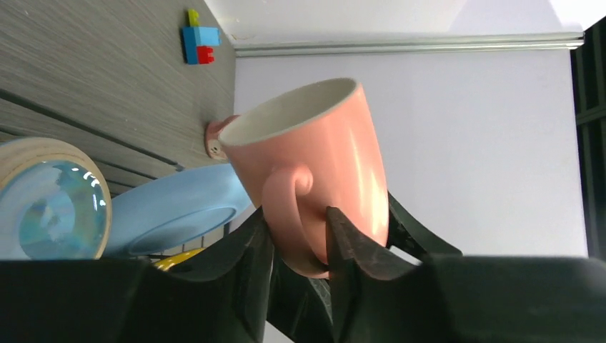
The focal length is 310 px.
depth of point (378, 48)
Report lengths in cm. 86.9
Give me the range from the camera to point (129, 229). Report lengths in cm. 26.9
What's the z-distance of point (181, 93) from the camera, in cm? 56.1
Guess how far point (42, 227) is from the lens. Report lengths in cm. 14.2
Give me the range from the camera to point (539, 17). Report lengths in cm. 76.8
